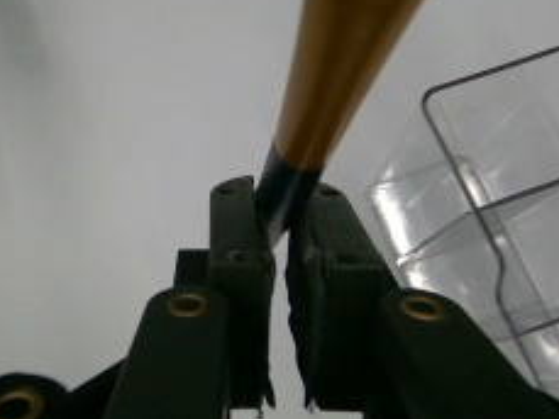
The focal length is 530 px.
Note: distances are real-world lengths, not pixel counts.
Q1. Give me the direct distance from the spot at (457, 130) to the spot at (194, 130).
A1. 13.4 cm

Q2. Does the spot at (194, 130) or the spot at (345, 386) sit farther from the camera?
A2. the spot at (194, 130)

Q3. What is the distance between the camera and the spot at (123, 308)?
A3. 26.0 cm

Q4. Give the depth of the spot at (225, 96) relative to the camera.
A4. 29.6 cm

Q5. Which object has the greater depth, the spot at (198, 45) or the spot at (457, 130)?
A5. the spot at (198, 45)

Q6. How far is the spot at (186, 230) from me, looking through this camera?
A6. 27.3 cm

